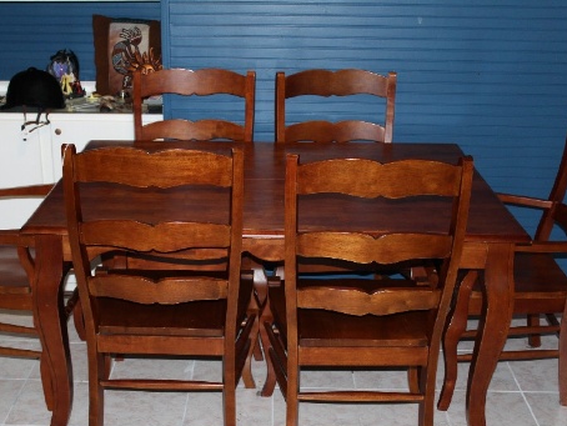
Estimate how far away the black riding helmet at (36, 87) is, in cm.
333.4
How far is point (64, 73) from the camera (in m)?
4.020
